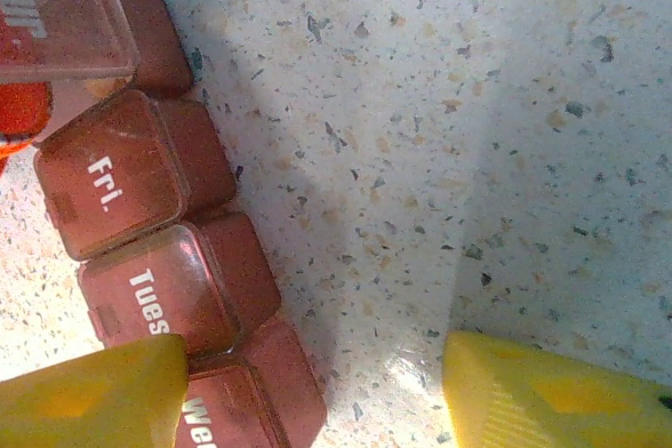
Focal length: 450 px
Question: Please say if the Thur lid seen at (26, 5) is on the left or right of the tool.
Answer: The side of the gripper that the Thur lid seen at (26, 5) is on is the left.

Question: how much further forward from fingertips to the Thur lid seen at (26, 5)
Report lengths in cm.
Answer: Measured along the approach axis, the fingertips are short of the Thur lid seen at (26, 5) by 1.9 centimeters.

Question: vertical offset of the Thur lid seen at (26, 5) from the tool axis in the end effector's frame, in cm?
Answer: The up/down move of the end effector in its own frame that lines it up with the Thur lid seen at (26, 5) is 6.6 centimeters up.

